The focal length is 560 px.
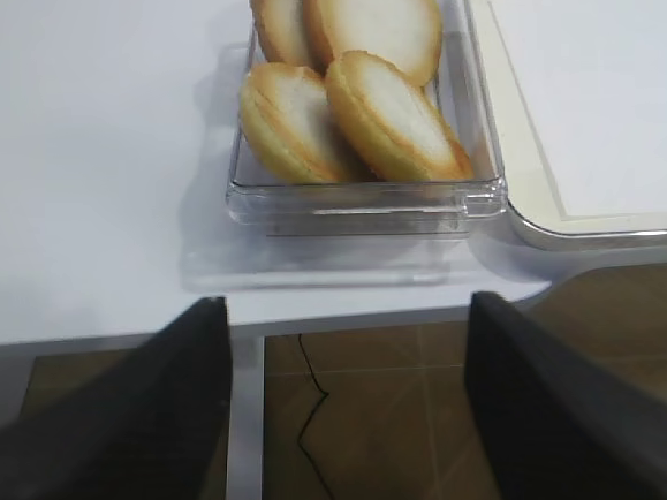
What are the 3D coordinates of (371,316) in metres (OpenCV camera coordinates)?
(0.019, 0.033, 0.285)

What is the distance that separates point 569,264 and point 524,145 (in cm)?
8.3

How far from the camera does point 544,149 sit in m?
0.33

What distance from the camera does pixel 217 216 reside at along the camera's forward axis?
0.32 m

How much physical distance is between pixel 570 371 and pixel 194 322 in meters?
0.06

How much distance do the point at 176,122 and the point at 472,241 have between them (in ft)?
0.65

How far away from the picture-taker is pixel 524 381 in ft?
0.29

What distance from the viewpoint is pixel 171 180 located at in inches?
13.14

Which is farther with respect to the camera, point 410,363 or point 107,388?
point 410,363

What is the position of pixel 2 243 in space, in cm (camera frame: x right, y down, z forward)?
(-18.2, -0.4, 31.5)

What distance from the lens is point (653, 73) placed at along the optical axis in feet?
1.19

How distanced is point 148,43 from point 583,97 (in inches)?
11.74

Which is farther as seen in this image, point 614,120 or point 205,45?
point 205,45

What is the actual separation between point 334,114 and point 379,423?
0.87m

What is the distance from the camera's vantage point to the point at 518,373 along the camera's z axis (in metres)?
0.09

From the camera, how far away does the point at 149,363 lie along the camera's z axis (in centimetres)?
8.8

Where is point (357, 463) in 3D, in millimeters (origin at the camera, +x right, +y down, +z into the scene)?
(43, 376, 1018)

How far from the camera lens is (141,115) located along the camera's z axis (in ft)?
1.19

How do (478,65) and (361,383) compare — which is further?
(361,383)

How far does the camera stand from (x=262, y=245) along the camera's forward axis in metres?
0.31

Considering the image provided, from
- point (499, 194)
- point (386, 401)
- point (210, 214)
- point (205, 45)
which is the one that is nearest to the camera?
point (499, 194)

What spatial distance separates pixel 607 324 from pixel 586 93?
2.937 ft

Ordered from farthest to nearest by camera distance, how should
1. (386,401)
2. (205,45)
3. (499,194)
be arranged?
(386,401)
(205,45)
(499,194)
